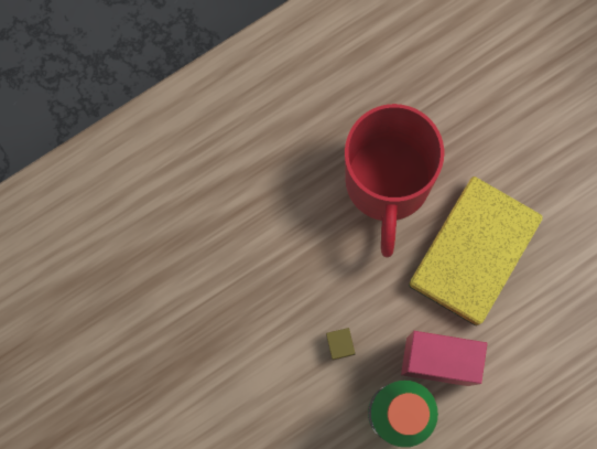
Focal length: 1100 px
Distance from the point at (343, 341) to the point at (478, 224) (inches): 6.0
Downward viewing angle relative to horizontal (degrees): 80
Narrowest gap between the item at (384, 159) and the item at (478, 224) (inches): 0.9
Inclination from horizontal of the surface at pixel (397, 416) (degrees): 0
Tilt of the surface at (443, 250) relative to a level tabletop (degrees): 0
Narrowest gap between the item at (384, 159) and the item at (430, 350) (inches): 2.6
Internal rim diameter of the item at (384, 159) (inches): 2.9
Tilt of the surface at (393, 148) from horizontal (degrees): 0
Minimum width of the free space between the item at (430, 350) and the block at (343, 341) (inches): 1.7
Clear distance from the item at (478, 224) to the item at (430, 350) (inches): 0.8
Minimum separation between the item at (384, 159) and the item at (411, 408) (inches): 4.0
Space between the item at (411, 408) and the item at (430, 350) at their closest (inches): 0.3
